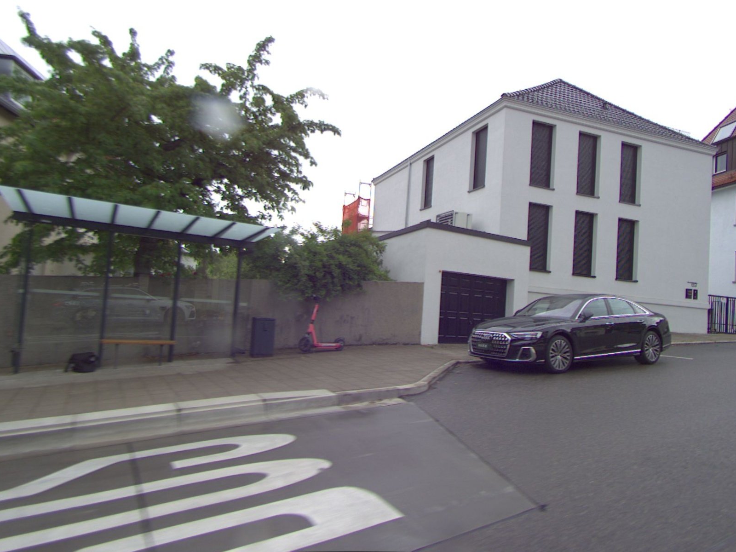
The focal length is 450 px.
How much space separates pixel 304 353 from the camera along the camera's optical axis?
9560 mm

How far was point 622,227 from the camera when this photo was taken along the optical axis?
59.6ft

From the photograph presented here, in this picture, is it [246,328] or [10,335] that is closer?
[10,335]

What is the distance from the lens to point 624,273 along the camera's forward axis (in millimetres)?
17959

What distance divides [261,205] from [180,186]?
265 cm

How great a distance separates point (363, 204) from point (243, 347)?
18792 millimetres

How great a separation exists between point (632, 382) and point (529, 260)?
9.68 meters

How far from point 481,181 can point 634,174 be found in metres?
6.69

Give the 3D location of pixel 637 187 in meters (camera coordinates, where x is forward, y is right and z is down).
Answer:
(18.24, 10.65, -3.35)

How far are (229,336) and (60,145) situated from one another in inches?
193

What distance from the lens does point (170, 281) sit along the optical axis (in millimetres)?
9151

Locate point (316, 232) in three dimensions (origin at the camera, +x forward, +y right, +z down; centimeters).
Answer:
(1270, -146, -117)

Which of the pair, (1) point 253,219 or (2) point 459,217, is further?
(2) point 459,217

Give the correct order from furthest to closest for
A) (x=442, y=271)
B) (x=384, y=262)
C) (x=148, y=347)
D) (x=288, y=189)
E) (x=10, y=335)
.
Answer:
(x=384, y=262)
(x=442, y=271)
(x=288, y=189)
(x=148, y=347)
(x=10, y=335)

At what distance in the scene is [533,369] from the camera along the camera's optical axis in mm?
8555

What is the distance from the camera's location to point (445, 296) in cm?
1332

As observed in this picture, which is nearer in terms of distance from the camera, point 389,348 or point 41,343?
point 41,343

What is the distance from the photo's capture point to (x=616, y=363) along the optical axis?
31.2 ft

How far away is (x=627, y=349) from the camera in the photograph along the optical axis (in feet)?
32.4

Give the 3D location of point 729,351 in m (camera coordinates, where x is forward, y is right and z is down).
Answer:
(11.53, 8.98, 1.79)

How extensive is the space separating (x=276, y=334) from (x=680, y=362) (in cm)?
878

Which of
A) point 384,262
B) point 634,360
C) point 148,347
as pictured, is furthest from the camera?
point 384,262

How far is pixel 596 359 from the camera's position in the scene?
9.96 m
